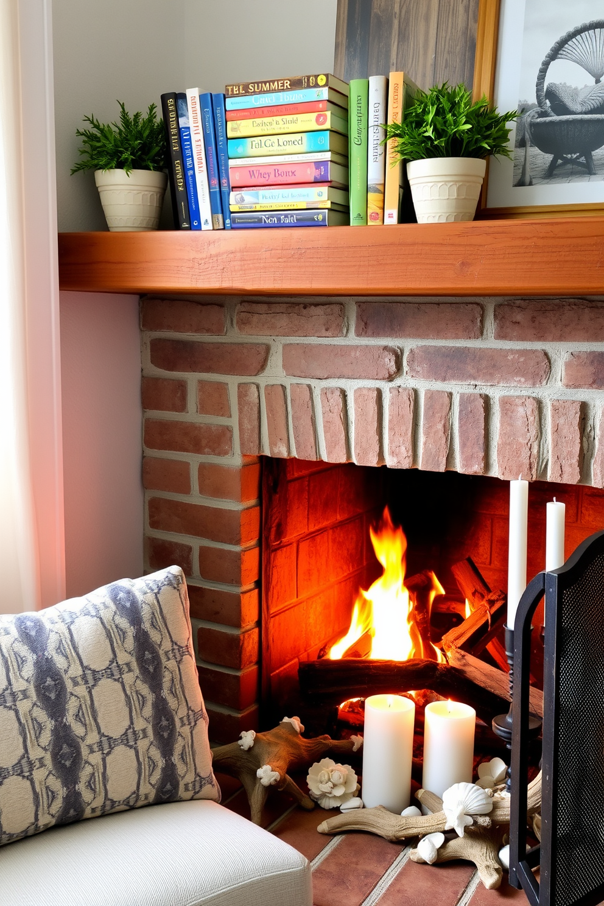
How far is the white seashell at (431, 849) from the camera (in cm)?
148.9
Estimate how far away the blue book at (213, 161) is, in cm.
150.7
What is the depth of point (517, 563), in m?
1.26
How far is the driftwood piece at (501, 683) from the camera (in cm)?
179.5
